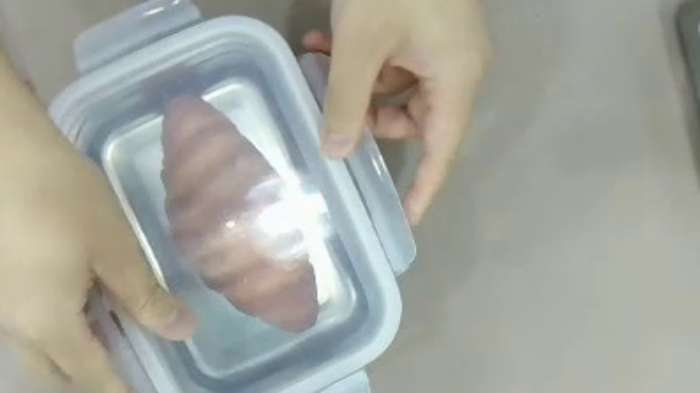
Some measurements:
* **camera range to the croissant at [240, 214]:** 0.328 m
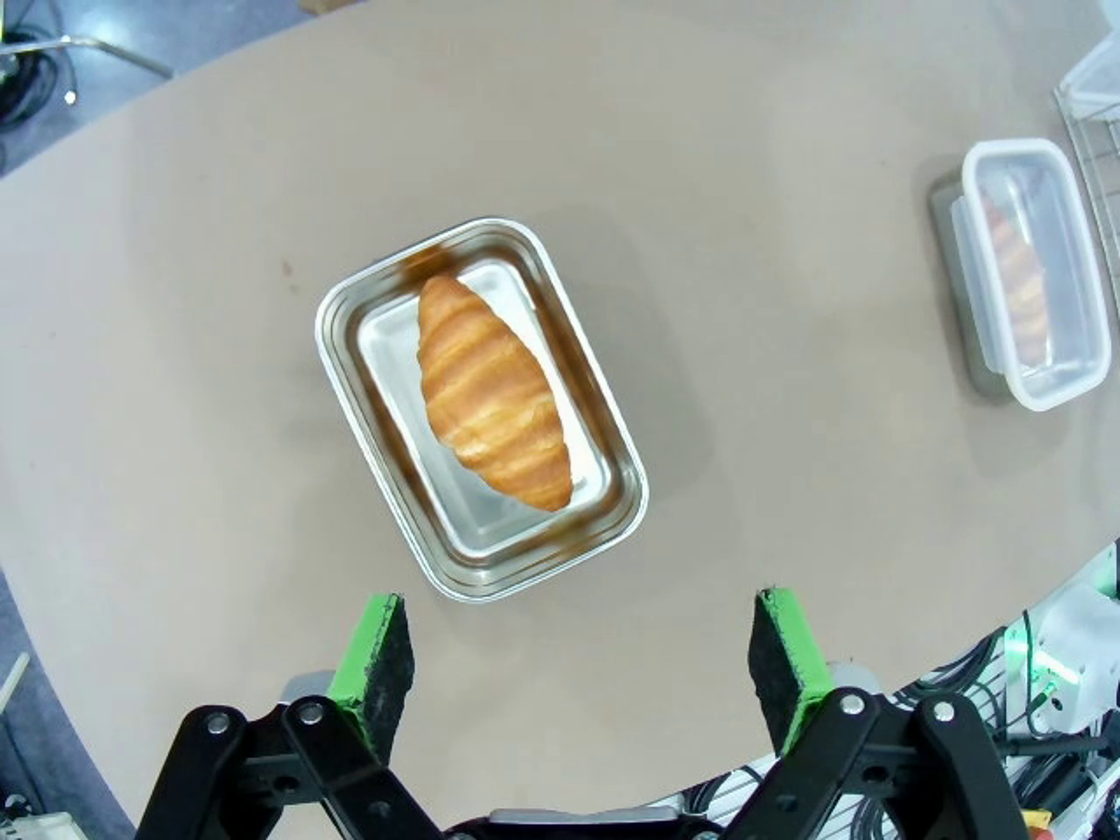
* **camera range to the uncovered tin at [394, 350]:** 0.363 m
